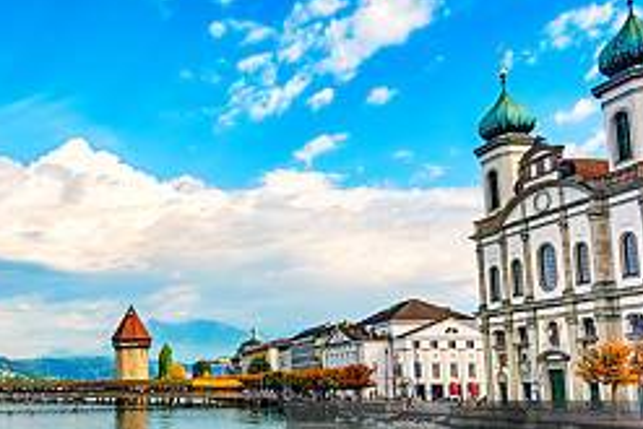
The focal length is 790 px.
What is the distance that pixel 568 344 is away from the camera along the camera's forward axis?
7726cm

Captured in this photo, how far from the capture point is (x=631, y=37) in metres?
78.4

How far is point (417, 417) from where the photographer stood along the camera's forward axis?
79.2 m

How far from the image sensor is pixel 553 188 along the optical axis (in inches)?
3182

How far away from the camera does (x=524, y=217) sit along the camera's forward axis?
84.6 m

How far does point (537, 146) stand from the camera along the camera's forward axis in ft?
279

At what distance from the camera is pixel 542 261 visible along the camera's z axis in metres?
82.5

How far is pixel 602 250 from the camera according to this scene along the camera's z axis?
244ft
